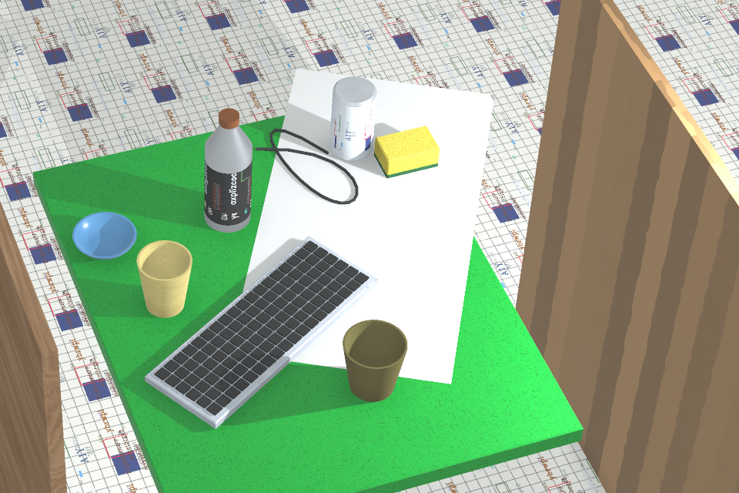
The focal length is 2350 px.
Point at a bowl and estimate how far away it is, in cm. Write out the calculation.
Pixel: (104, 235)
Edges: (72, 235), (136, 235)
Size in the image = 136 - 72 = 64 px
Actual size ≈ 9.3 cm
Distance = focal length × actual size / size in the image = 2350 × 9.3 / 64 = 341.5 cm
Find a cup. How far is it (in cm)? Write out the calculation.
Pixel: (165, 276)
Edges: (164, 240), (164, 317)
Size in the image = 317 - 240 = 77 px
Actual size ≈ 11.0 cm
Distance = focal length × actual size / size in the image = 2350 × 11.0 / 77 = 335.7 cm
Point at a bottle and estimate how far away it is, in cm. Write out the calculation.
Pixel: (228, 175)
Edges: (205, 170), (251, 170)
Size in the image = 251 - 205 = 46 px
Actual size ≈ 6.7 cm
Distance = focal length × actual size / size in the image = 2350 × 6.7 / 46 = 342.3 cm
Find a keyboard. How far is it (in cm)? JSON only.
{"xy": [261, 332], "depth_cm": 331.2}
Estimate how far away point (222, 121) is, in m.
3.33
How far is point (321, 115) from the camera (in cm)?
364.9
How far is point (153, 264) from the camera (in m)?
3.34
